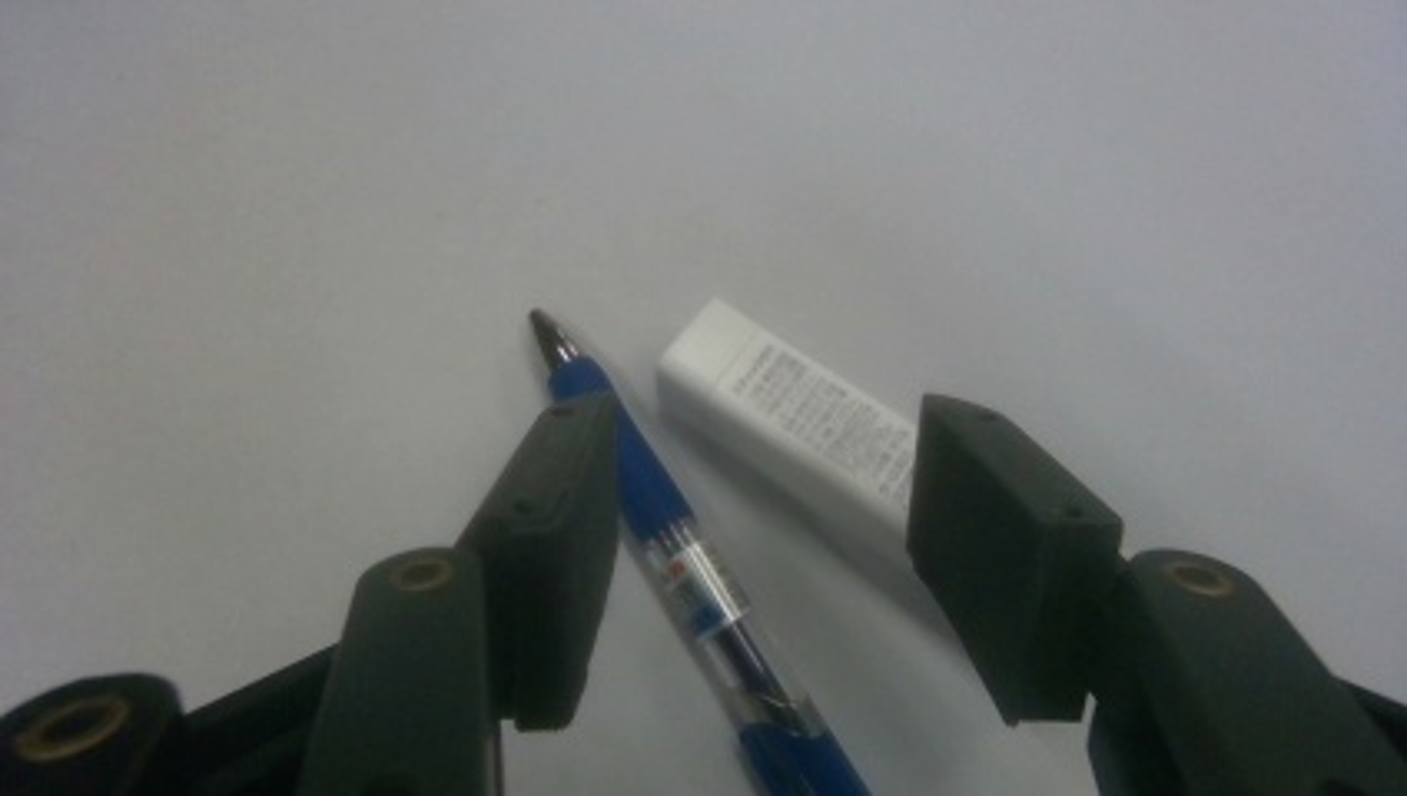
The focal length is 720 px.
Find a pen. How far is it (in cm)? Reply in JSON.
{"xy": [794, 754], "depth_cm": 11.6}
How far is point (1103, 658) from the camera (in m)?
0.070
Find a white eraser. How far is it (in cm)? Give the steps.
Position in the image: (748, 389)
Edge pixels: (778, 483), (855, 388)
Size in pixels = √((855 − 778)² + (483 − 388)²) = 122 px
Actual size ≈ 2.3 cm
Depth = focal length × actual size ÷ size in pixels = 720 × 2.3 ÷ 122 = 13.6 cm
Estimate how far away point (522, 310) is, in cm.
15.8
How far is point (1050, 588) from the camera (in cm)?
7.0
